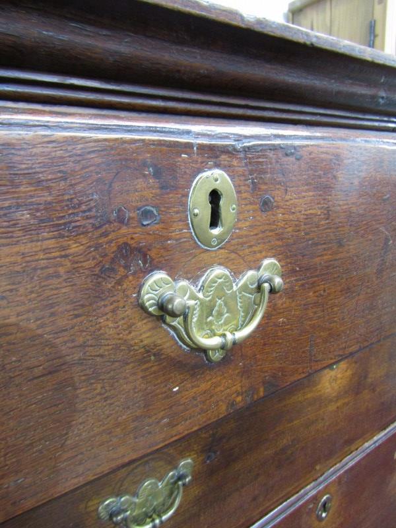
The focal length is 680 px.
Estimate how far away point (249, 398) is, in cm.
43.1
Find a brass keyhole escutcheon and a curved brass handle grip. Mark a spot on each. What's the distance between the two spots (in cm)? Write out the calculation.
Brass keyhole escutcheon: at (212, 208), depth: about 38.4 cm
Curved brass handle grip: at (212, 306), depth: about 38.9 cm
Difference in the image plane: about 5.6 cm
Depth difference = 38.9 - 38.4 = 0.5 cm
Straight-line distance = sqrt(difference in the image plane^2 + depth difference^2) = sqrt(5.6^2 + 0.5^2) = 5.6 cm
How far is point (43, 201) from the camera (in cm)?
32.4
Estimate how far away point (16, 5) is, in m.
0.296
